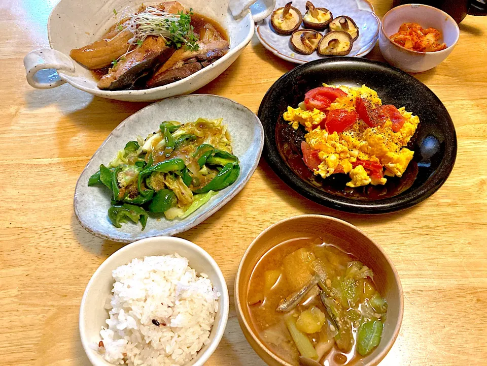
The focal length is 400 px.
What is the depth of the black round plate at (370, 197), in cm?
47.4
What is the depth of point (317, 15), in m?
0.596
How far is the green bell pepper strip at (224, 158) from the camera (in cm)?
45.7
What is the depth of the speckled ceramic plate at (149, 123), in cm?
46.0
